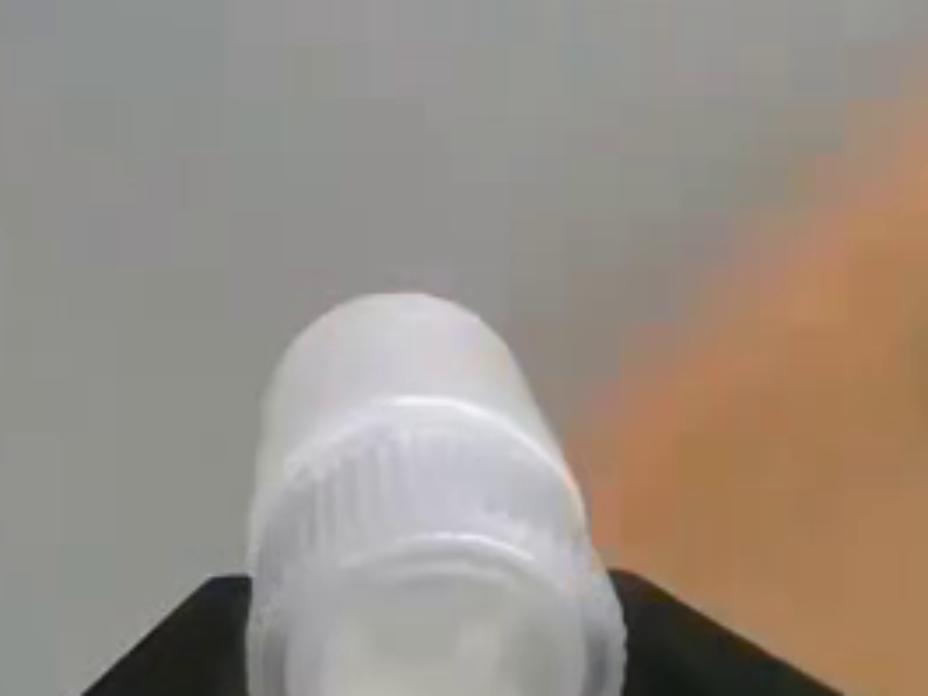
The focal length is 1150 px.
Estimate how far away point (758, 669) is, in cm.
8.7
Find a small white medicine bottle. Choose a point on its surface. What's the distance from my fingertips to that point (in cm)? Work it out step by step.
Where the fingertips would meet: pixel (455, 645), depth ~ 10.9 cm
Small white medicine bottle: pixel (421, 561), depth ~ 9.8 cm
Forward = object depth - fingertip depth = 9.8 - 10.9 = -1.1 cm
Right of the fingertips ~ -0.4 cm
Down from the fingertips ~ -0.9 cm
Straight-line distance = sqrt(forward**2 + right**2 + down**2) = sqrt((-1.1)**2 + (-0.4)**2 + (-0.9)**2) = 1.5 cm
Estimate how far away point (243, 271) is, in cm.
35.4
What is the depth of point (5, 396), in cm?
36.7
